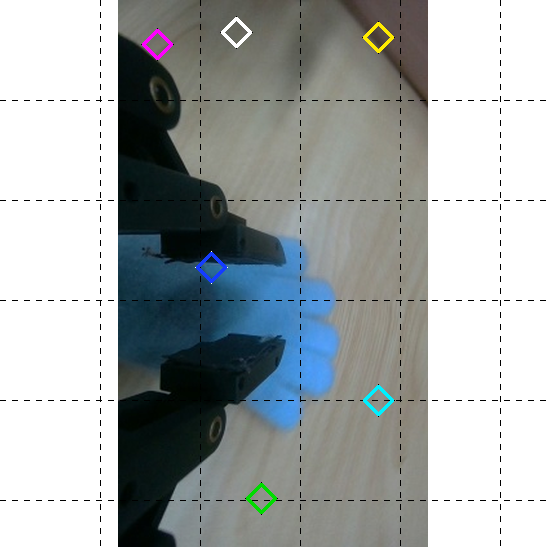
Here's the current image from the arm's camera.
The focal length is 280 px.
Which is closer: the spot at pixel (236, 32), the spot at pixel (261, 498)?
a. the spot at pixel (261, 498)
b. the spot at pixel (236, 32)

a

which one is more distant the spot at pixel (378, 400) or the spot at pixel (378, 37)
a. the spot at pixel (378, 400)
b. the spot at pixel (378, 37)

b

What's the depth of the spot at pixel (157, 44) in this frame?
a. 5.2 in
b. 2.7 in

a

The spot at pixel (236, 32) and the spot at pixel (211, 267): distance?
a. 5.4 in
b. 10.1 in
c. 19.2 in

a

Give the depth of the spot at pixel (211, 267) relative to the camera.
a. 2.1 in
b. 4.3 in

b

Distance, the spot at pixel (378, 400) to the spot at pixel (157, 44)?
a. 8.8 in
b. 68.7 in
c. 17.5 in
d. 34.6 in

a

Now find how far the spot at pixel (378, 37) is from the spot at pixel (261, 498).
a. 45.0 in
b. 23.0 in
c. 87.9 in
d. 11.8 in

d

